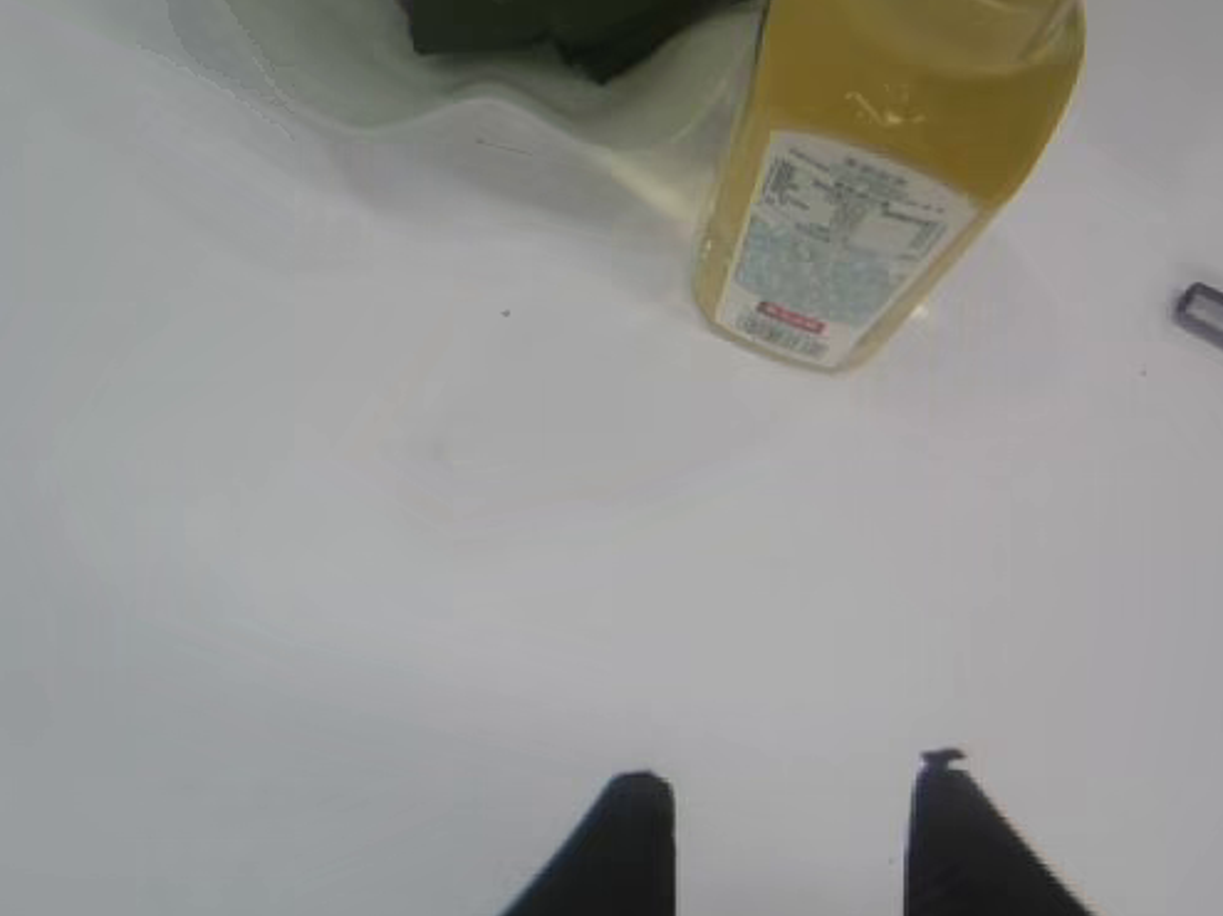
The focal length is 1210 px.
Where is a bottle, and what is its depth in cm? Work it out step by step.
Position in the image: (904, 107)
Endpoints: (740, 114), (1010, 196)
Size in the image = sqrt((1010 - 740)**2 + (196 - 114)**2) = 282 px
Actual size ~ 5.5 cm
Distance = focal length * actual size / size in the image = 1210 * 5.5 / 282 = 23.6 cm
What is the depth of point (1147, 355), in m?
0.372
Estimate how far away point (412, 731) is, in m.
0.317
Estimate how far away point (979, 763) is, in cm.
34.5
